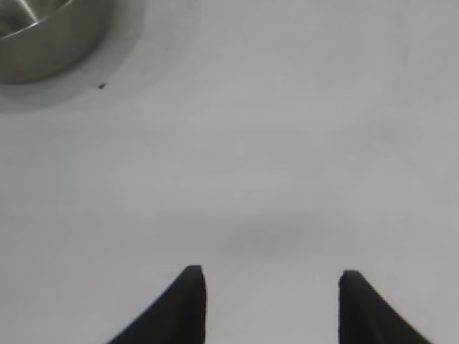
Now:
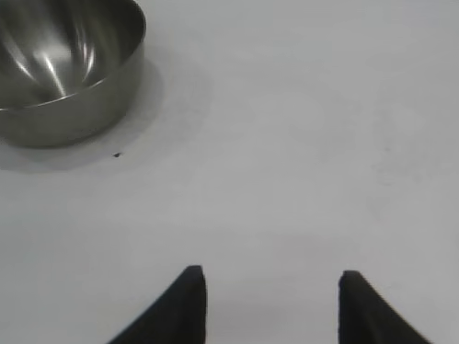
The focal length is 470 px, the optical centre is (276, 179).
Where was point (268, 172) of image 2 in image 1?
[269, 95]
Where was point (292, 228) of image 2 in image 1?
[300, 158]
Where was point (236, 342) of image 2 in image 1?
[249, 283]
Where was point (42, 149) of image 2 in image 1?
[20, 84]
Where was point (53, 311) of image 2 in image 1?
[58, 262]
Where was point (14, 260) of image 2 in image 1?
[9, 211]
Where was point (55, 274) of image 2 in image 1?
[54, 223]
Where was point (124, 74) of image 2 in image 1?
out of view
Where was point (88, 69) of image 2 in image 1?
out of view
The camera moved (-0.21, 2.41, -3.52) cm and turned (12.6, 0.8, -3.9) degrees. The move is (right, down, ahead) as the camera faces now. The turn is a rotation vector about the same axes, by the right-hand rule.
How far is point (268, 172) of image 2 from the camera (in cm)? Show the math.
Match in image 1: (269, 95)
Lens distortion: small
With the camera's turn undone = (269, 95) rotated by (-12.6, -0.8, 3.9) degrees = (265, 199)
Parallax in y = 199 - 172 = 27 px
Pixels from centre = 199 - 179 = 20 px
Depth = (focal length * move down - pixels from centre * move ahead) / parallax = (470 * 2.41 - 20 * (-3.52)) / 27 = (1132.7 - (-70.4)) / 27 = 1203.1 / 27 = 44.6 cm
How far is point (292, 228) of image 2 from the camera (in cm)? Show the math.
Match in image 1: (300, 158)
Lens distortion: small
With the camera's turn undone = (300, 158) rotated by (-12.6, -0.8, 3.9) degrees = (292, 264)
Parallax in y = 264 - 228 = 36 px
Pixels from centre = 264 - 179 = 85 px
Depth = (focal length * move down - pixels from centre * move ahead) / parallax = (470 * 2.41 - 85 * (-3.52)) / 36 = (1132.7 - (-299.2)) / 36 = 1431.9 / 36 = 39.8 cm
